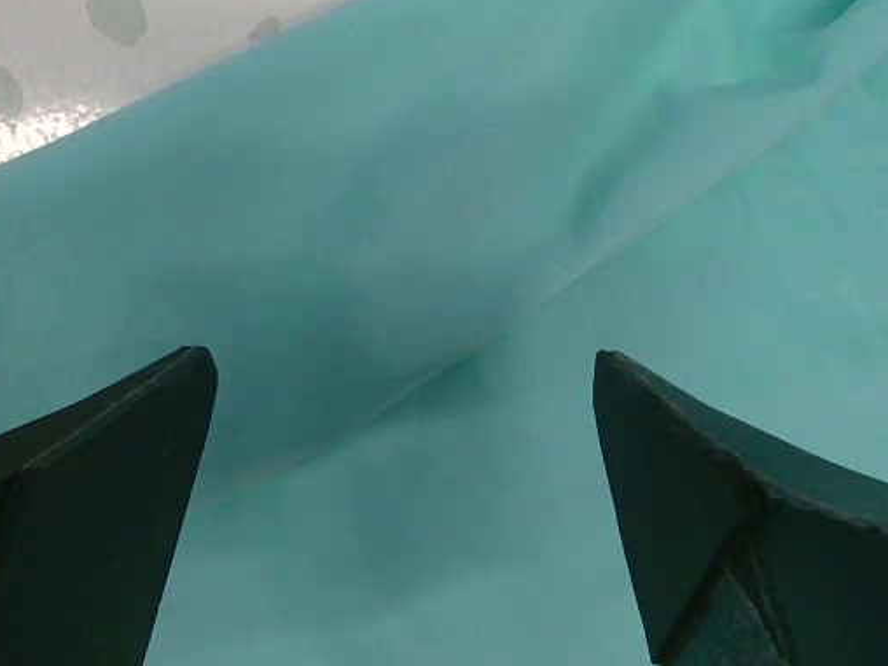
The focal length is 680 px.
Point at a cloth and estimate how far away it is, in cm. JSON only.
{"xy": [670, 124], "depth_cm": 20.0}
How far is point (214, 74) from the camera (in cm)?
16.9
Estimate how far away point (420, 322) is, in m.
0.19
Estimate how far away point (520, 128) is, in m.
0.19
